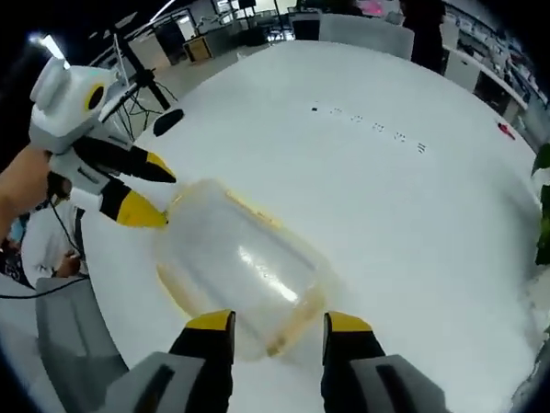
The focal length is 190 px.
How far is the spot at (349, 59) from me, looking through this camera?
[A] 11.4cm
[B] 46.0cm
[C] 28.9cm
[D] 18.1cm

[B]

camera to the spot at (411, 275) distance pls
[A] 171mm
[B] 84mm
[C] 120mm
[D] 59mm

[A]

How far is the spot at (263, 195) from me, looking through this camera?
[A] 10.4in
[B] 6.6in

[A]

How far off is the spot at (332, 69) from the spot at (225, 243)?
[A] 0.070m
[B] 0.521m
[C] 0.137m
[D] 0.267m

[B]

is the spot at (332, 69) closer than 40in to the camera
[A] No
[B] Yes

[B]

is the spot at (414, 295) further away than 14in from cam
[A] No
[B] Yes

[A]

